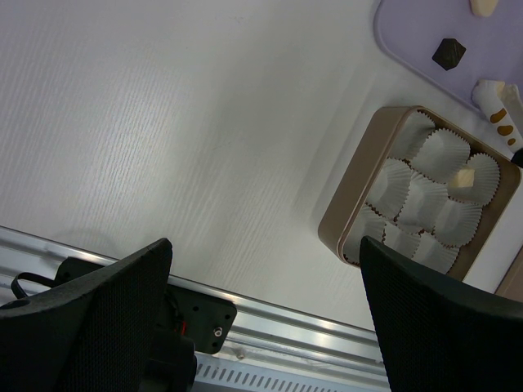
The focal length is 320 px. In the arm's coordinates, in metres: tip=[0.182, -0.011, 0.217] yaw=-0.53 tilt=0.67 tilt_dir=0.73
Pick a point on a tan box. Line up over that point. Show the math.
Tan box: pixel (387, 122)
Where the gripper would land: (218, 169)
Offset right in the picture ≈ 0.178 m
Offset up in the picture ≈ 0.049 m
Picture right, in the arm's axes = (cos(yaw), sin(yaw)) = (cos(-0.53), sin(-0.53)) = (0.863, -0.506)
Picture up, in the arm's axes = (-sin(yaw), cos(yaw)) = (0.506, 0.863)
Move = offset right × picture right + offset up × picture up = 0.178 × (0.863, -0.506) + 0.049 × (0.506, 0.863) = (0.178, -0.048) m
Goal = tip + move = (0.182, -0.011) + (0.178, -0.048) = (0.360, -0.059) m
Distance to move = √(0.178² + (-0.048)²) = 0.184 m
Already lined up (within 0.02 m)? 0.184 ≥ 0.02, so no
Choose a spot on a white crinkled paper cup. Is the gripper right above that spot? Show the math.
White crinkled paper cup: pixel (389, 189)
Where the gripper would land: (218, 169)
Offset right in the picture ≈ 0.201 m
Offset up in the picture ≈ -0.032 m
Picture right, in the arm's axes = (cos(yaw), sin(yaw)) = (cos(-0.53), sin(-0.53)) = (0.863, -0.506)
Picture up, in the arm's axes = (-sin(yaw), cos(yaw)) = (0.506, 0.863)
Move = offset right × picture right + offset up × picture up = 0.201 × (0.863, -0.506) + (-0.032) × (0.506, 0.863) = (0.157, -0.129) m
Goal = tip + move = (0.182, -0.011) + (0.157, -0.129) = (0.339, -0.140) m
Distance to move = √(0.157² + (-0.129)²) = 0.203 m
Lined up (within 0.02 m)? 0.203 ≥ 0.02, so no
